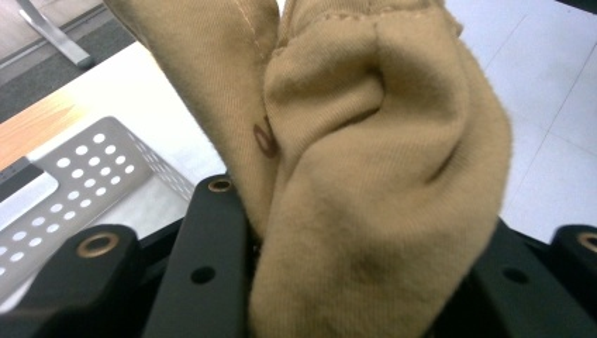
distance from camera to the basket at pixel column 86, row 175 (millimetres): 246
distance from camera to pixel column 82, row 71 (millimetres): 1273
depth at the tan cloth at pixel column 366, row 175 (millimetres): 56
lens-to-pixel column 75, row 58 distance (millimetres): 1285
